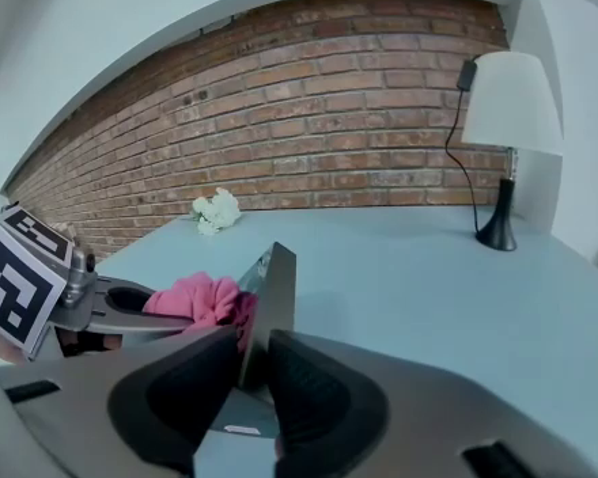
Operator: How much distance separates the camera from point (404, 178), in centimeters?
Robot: approximately 59.8 cm
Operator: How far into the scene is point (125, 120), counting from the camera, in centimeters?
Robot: approximately 61.1 cm
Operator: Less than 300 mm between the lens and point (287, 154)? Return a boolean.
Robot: false
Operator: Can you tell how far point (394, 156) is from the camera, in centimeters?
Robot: approximately 57.7 cm
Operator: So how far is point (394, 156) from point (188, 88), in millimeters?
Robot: approximately 731 mm
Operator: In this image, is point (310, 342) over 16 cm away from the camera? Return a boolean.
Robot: false
